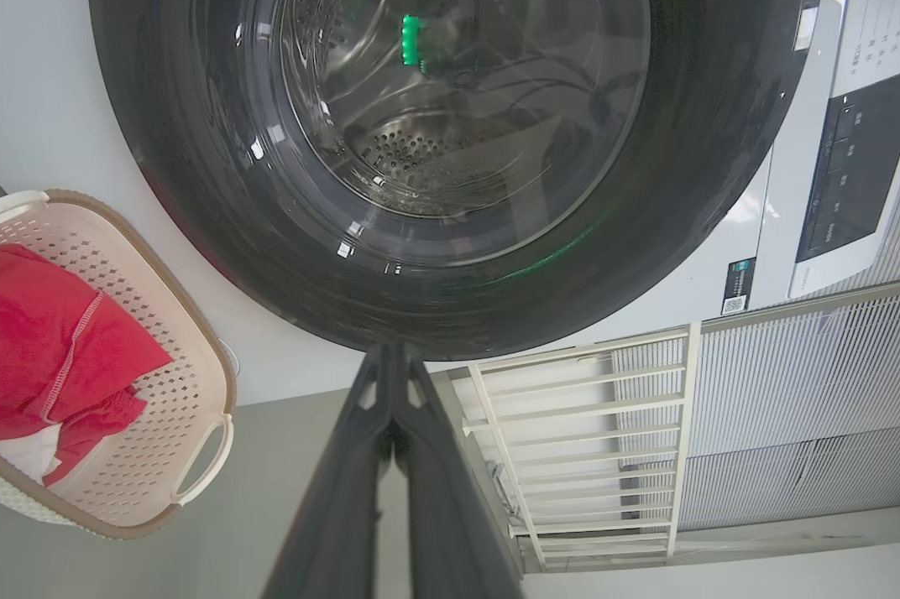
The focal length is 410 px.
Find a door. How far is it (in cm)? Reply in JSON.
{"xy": [257, 246], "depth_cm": 38.1}
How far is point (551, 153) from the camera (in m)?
0.349
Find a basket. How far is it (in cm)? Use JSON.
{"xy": [118, 471], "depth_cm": 42.6}
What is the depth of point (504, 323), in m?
0.399
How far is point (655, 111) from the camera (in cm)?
29.8
